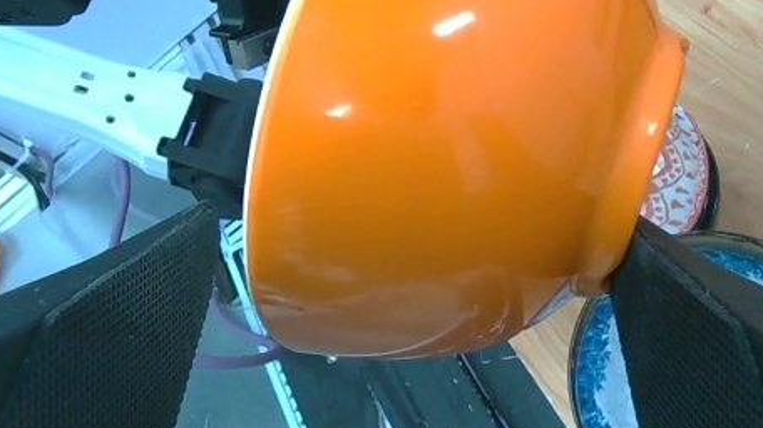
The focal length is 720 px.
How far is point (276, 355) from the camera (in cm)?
53.5
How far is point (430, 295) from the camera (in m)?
0.115
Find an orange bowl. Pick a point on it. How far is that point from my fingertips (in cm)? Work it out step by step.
Where the fingertips would meet: at (409, 220), depth: about 14.9 cm
Orange bowl: at (472, 81), depth: about 10.5 cm
Ahead = object depth - fingertip depth = 10.5 - 14.9 = -4.4 cm
Right of the fingertips: about 1.1 cm
Down from the fingertips: about -2.6 cm
Total distance = sqrt(ahead^2 + right^2 + down^2) = sqrt((-4.4)^2 + 1.1^2 + (-2.6)^2) = 5.2 cm
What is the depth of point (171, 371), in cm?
12.5
